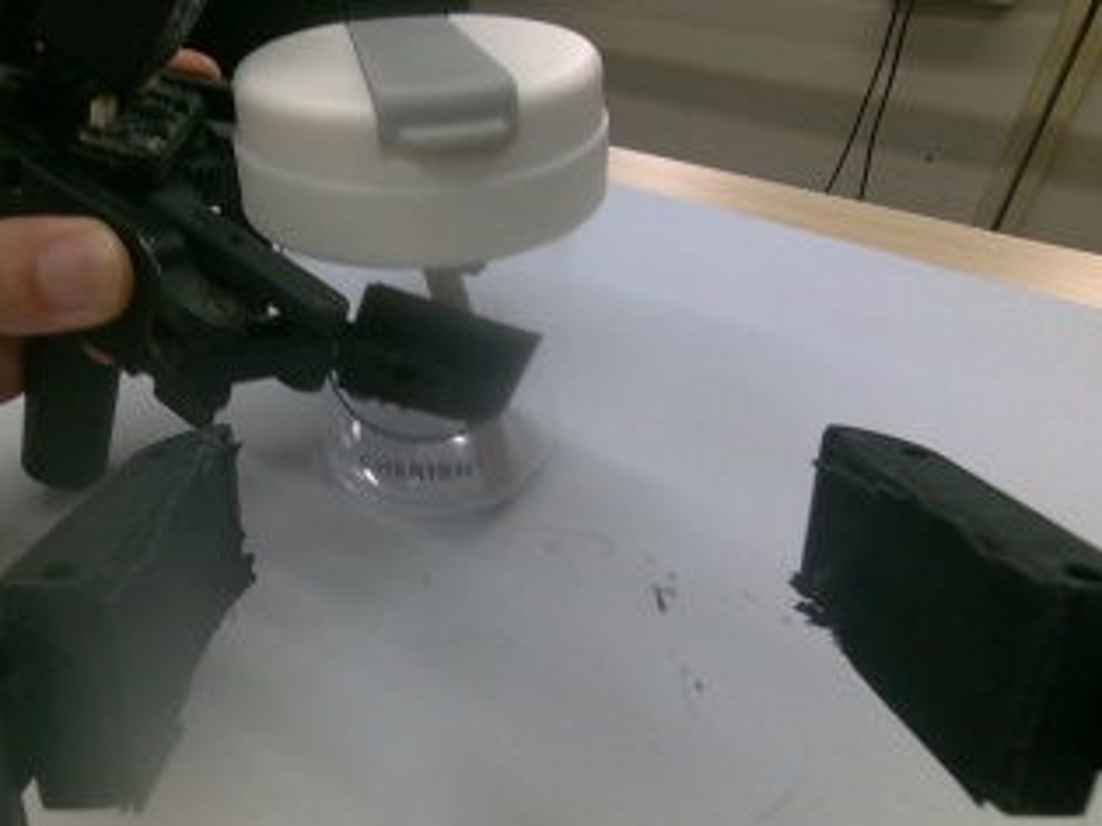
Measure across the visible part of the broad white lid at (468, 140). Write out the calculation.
Physical size ~ 7.5 cm
Opposite edges: (236, 140), (606, 140)
Size in the image = 606 - 236 = 370 px
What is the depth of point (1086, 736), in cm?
6.7
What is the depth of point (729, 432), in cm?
23.7
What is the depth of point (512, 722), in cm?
16.6
